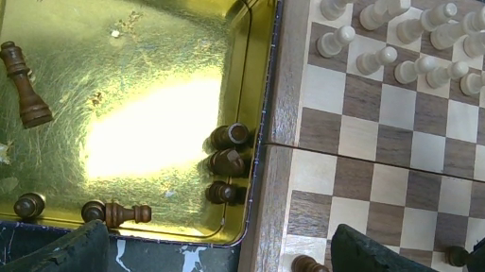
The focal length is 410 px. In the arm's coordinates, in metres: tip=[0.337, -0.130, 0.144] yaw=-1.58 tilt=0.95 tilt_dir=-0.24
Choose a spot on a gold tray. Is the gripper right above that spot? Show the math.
Gold tray: at (144, 58)
Where the gripper would land: (163, 216)
Error right in the image ≈ -0.014 m
Error up in the image ≈ 0.103 m
Image right, in the arm's axes = (cos(yaw), sin(yaw)) = (cos(-1.58), sin(-1.58)) = (-0.009, -1.000)
Image up, in the arm's axes = (-sin(yaw), cos(yaw)) = (1.000, -0.009)
Move = error right × image right + error up × image up = -0.014 × (-0.009, -1.000) + 0.103 × (1.000, -0.009) = (0.103, 0.013) m
Target = tip + move = (0.337, -0.130) + (0.103, 0.013) = (0.440, -0.117) m
Length of the move = √(0.103² + 0.013²) = 0.104 m
Lined up (within 0.02 m)? 0.104 ≥ 0.02, so no
